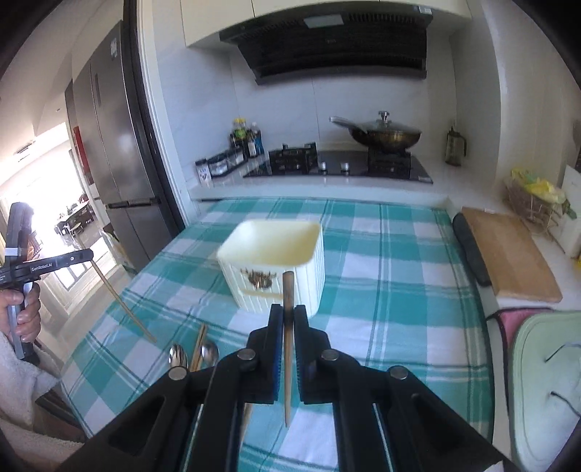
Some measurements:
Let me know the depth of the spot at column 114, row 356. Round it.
0.33 meters
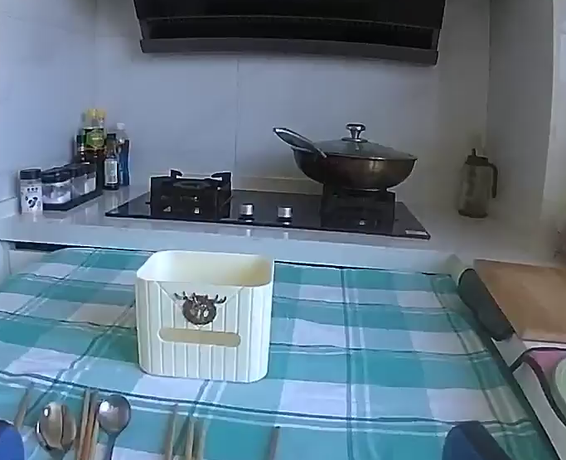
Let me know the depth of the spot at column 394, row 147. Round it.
1.54 meters
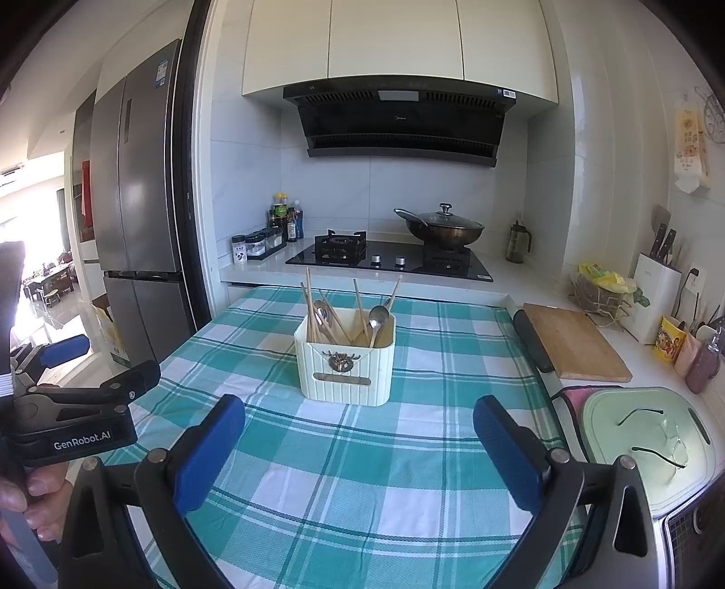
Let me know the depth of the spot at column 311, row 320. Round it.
0.50 meters
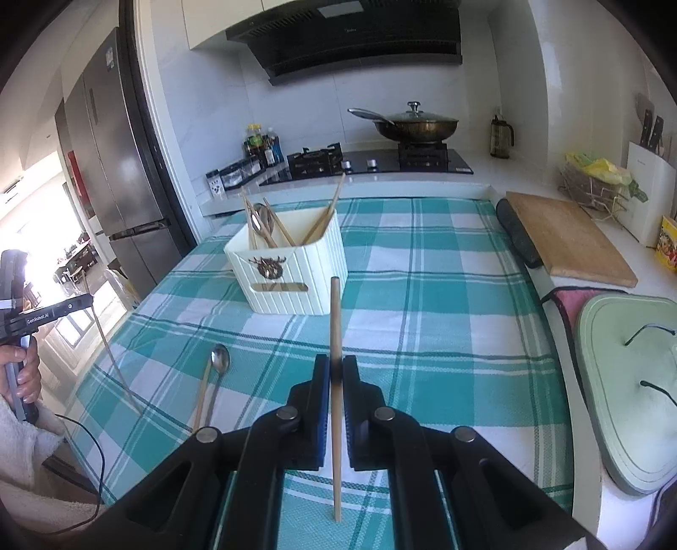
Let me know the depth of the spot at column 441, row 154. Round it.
0.76 meters
